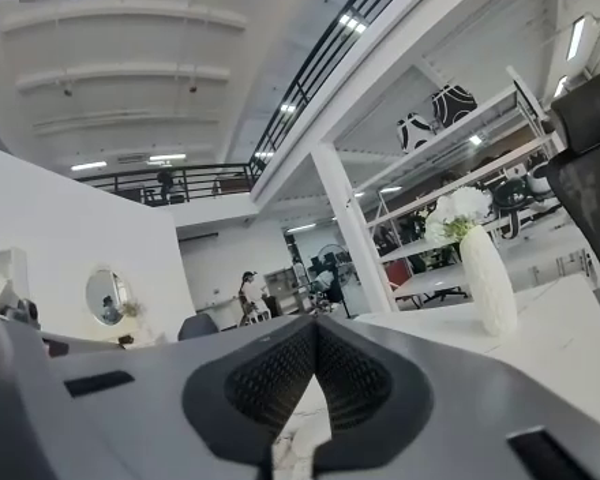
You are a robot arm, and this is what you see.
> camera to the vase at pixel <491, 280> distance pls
approximately 0.26 meters
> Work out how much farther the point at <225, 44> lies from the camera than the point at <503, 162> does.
approximately 2.71 meters
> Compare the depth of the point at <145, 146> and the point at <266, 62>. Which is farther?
the point at <145, 146>
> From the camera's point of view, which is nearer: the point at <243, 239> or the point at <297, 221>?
the point at <243, 239>
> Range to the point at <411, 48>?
approximately 1.15 meters
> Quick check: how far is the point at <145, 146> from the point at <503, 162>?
approximately 8.78 meters
